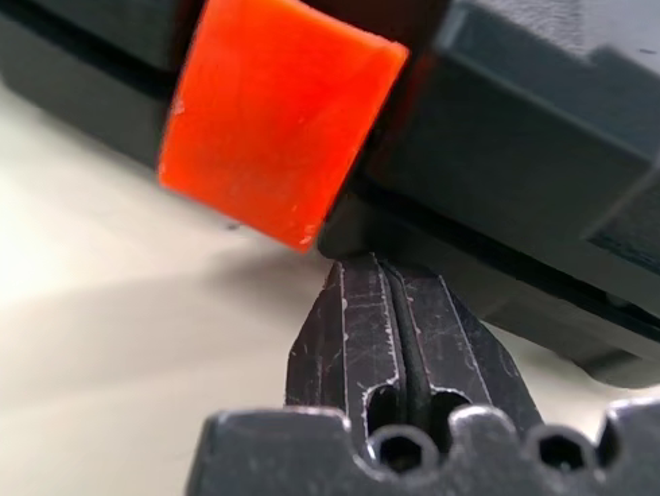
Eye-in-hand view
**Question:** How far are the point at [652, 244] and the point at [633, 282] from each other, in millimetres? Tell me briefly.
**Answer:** The Euclidean distance from the point at [652, 244] to the point at [633, 282] measures 9 millimetres.

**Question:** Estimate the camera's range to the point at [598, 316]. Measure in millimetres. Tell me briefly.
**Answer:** Looking through the camera, the point at [598, 316] is about 96 millimetres away.

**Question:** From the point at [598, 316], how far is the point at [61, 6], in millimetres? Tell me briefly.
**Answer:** distance from the point at [598, 316] to the point at [61, 6] is roughly 104 millimetres

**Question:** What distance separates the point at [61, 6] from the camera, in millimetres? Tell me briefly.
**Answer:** The camera is separated from the point at [61, 6] by 81 millimetres.

